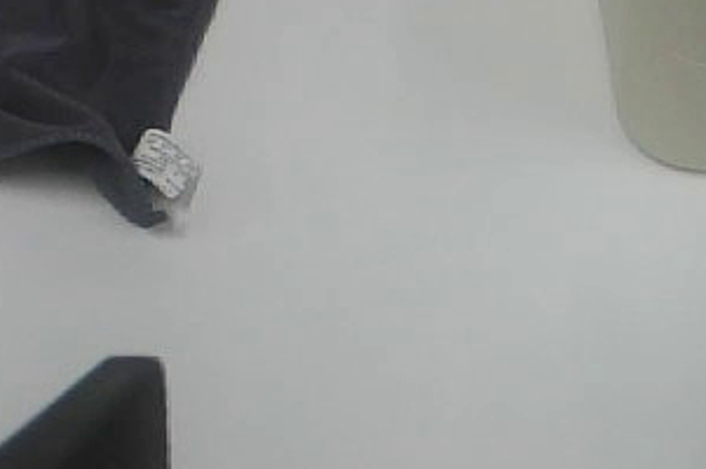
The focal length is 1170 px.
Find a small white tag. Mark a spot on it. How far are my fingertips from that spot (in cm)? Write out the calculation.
Where the fingertips would meet: at (455, 440), depth: about 12.0 cm
Small white tag: at (163, 162), depth: about 44.7 cm
Ahead = object depth - fingertip depth = 44.7 - 12.0 = 32.7 cm
Right of the fingertips: about -11.1 cm
Down from the fingertips: about -2.1 cm
Distance = sqrt(ahead^2 + right^2 + down^2) = sqrt(32.7^2 + (-11.1)^2 + (-2.1)^2) = 34.6 cm
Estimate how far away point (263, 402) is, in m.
0.40
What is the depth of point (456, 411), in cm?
39.5
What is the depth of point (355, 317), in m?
0.42
